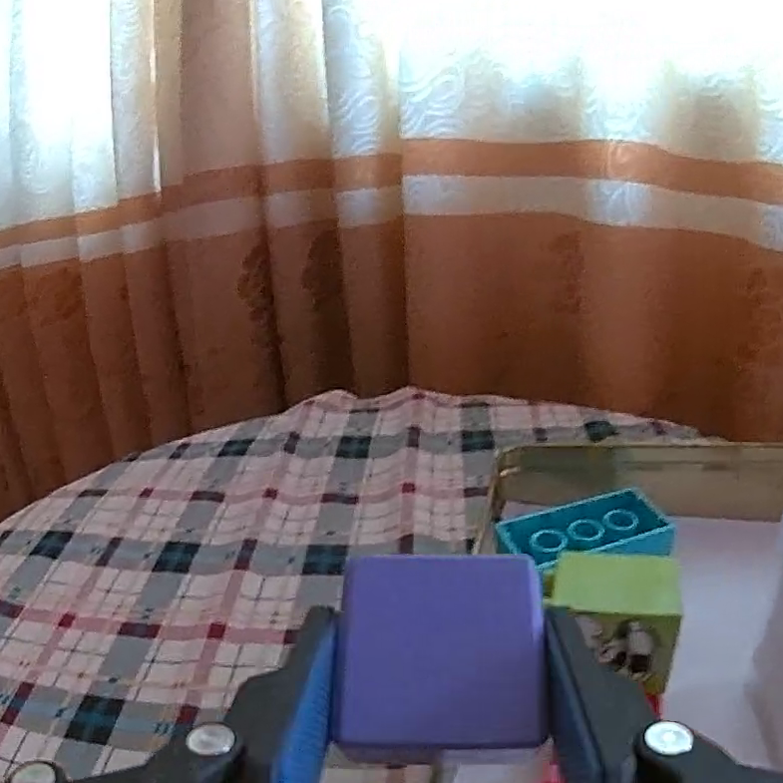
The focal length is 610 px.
viewer distance to the purple block at (x=441, y=640) - 4.3 in
viewer distance to the gold tray at (x=695, y=478) - 10.8 in
estimated width of the purple block at (x=441, y=640) - 1.5 in
